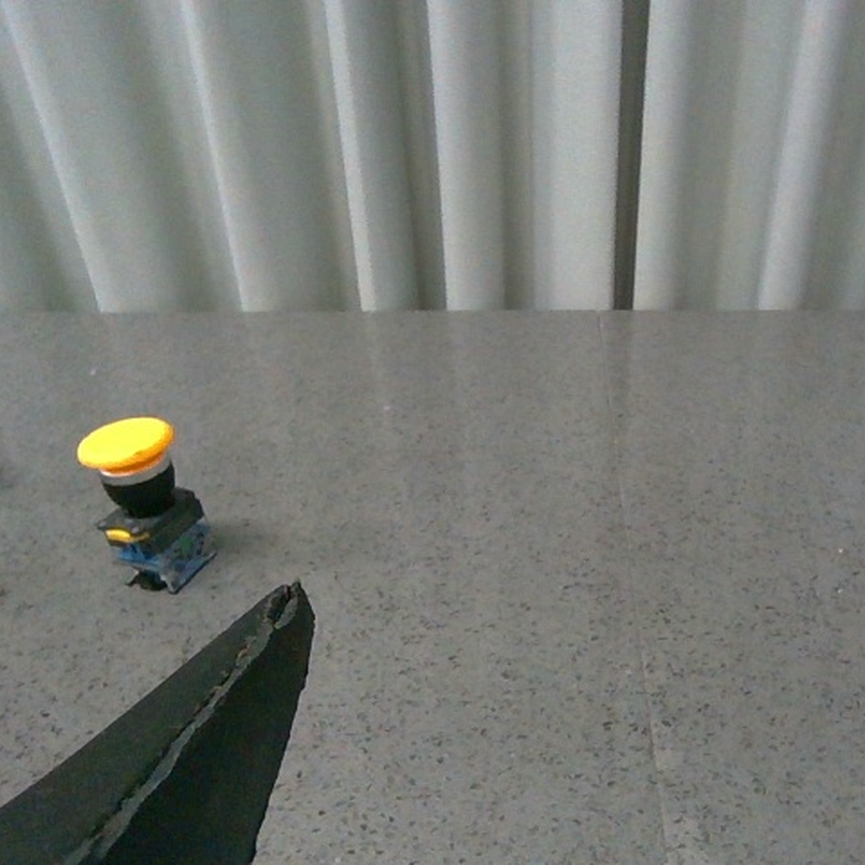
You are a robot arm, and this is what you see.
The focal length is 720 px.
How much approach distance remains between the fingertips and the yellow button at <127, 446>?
about 193 mm
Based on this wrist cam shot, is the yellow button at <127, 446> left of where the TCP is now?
yep
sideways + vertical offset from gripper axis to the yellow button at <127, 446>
181 mm left / 88 mm down
